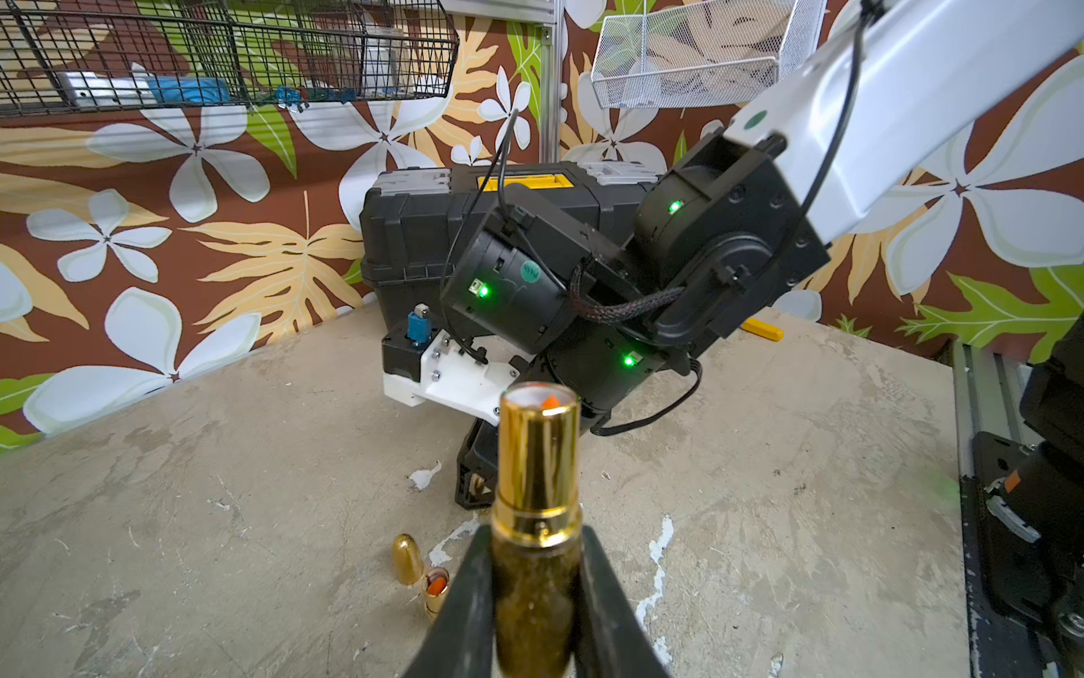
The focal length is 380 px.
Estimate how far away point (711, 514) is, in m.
0.327
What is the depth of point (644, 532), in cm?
31.4
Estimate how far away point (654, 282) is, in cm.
19.0
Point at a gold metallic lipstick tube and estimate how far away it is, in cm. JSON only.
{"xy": [536, 504], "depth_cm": 7.2}
